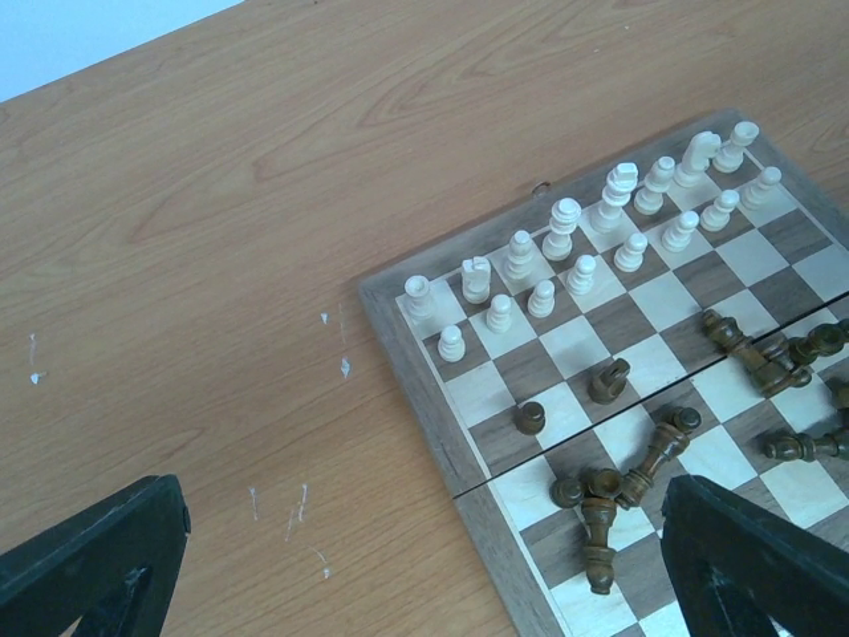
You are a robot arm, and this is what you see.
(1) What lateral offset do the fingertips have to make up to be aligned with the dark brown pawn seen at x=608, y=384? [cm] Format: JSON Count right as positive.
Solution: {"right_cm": 9.2}
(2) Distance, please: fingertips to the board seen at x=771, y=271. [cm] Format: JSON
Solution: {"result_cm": 30.1}
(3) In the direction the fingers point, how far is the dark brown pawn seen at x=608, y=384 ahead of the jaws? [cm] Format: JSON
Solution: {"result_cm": 15.0}
